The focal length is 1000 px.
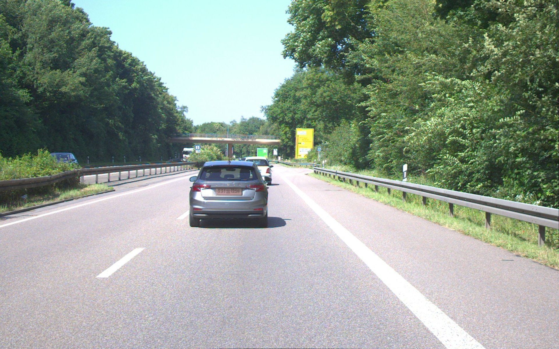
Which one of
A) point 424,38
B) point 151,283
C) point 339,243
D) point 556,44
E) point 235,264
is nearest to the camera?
point 151,283

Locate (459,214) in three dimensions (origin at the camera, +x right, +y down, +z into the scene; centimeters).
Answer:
(442, 106, 2426)

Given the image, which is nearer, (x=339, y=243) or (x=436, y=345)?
(x=436, y=345)

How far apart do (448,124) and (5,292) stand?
727 inches

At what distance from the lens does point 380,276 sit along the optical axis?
41.7ft

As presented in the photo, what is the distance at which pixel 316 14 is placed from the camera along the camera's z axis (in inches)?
2186

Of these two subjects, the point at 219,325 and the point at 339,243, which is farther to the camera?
the point at 339,243

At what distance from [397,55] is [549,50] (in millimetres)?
18777

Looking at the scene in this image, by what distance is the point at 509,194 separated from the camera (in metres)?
21.6

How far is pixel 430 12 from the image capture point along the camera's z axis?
115 feet

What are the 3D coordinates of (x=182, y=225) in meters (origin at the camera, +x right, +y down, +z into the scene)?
(-2.07, 1.19, 21.69)

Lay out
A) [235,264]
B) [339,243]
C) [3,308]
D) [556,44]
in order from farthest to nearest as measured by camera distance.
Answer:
[556,44] → [339,243] → [235,264] → [3,308]

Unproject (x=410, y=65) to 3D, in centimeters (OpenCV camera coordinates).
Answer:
(507, -401, 3814)

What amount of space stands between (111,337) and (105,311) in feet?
4.54

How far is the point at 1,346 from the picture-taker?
26.1ft

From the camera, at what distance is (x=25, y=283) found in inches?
474

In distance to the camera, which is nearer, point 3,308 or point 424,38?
point 3,308

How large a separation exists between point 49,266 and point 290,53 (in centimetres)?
4282

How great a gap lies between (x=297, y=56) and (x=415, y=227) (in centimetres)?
3533

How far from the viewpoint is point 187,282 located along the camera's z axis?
12.1 meters

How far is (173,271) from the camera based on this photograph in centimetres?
1324

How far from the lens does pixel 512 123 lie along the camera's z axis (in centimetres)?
2450

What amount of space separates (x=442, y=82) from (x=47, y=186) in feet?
43.8
